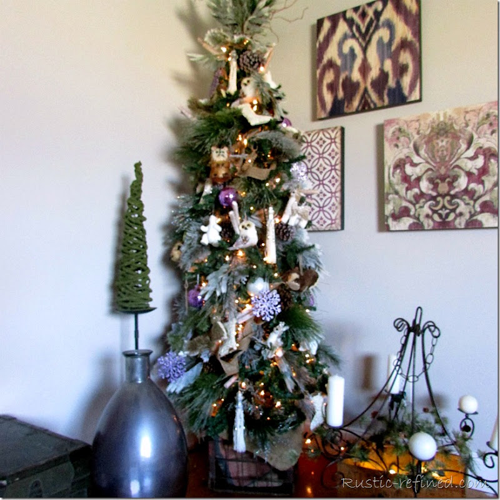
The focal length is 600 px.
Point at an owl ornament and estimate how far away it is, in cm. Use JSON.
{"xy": [220, 164], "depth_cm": 181.2}
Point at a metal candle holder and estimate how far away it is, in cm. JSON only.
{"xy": [396, 415], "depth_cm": 186.4}
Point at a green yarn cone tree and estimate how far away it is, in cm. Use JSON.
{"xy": [133, 257], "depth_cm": 166.5}
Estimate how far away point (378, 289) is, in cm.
214.2
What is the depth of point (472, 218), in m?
1.95
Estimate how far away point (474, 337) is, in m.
1.96
